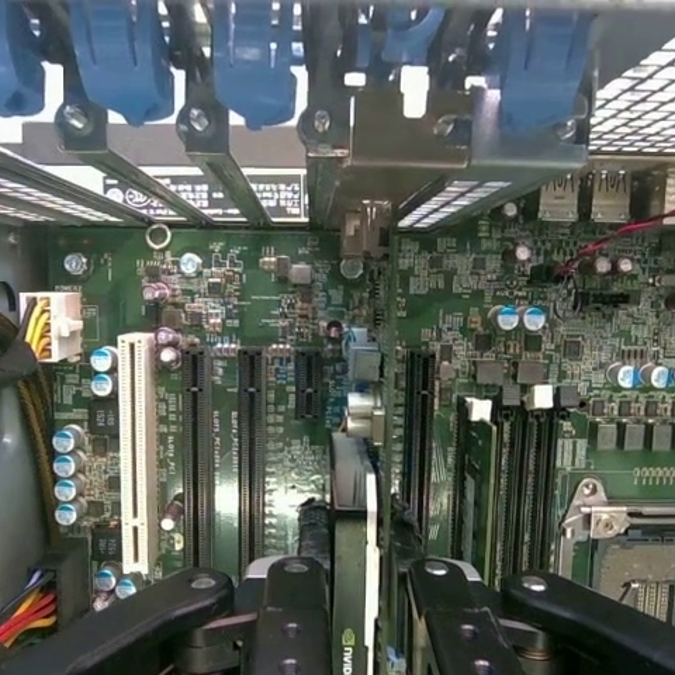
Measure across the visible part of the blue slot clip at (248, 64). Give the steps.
Actual size ≈ 1.1 cm
Edges: (213, 64), (291, 64)
Size in the image = 291 − 213 = 78 px
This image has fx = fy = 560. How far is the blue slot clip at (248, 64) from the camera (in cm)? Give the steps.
Distance from the camera = focal length × actual size ÷ size in the image = 560 × 1.1 ÷ 78 = 7.9 cm
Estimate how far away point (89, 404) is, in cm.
20.3
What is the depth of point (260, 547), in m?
0.210
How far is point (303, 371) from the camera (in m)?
0.203
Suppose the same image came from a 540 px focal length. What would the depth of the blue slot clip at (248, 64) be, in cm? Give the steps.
Distance from the camera = focal length × actual size ÷ size in the image = 540 × 1.1 ÷ 78 = 7.6 cm
